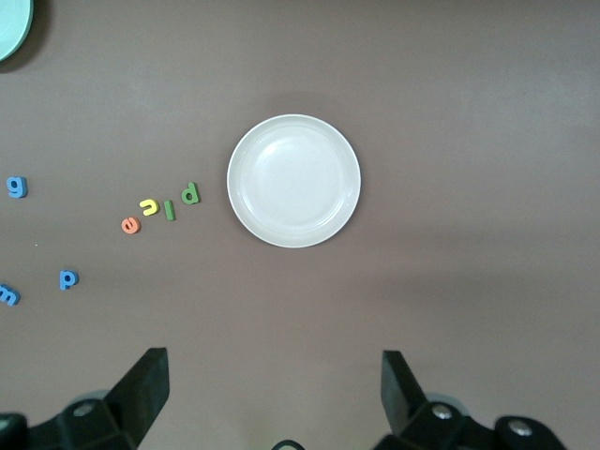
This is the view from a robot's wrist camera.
Need depth of pixel [137, 34] from the camera. A rough figure will do. Reply in plain English.
=> 52 cm from the camera.
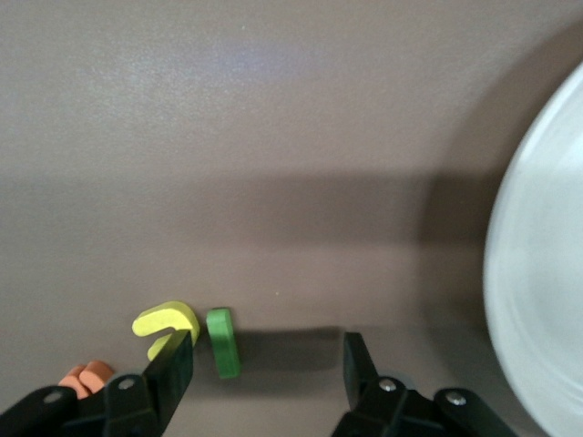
Need depth of pixel [246, 95] from the camera. A rough figure will do. Reply in plain English.
=> 14 cm from the camera.
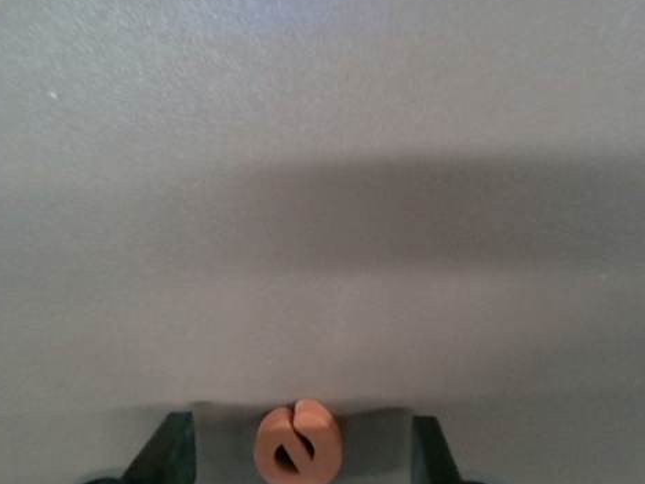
Need depth of pixel [68, 0] from the camera. A rough figure will do. Reply in plain English.
=> 14 cm from the camera.
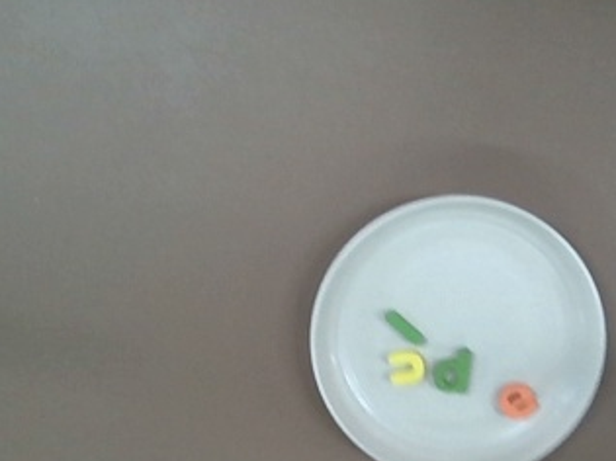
Need depth of pixel [480, 243] from the camera. A rough figure will do. Reply in plain English.
=> 51 cm from the camera.
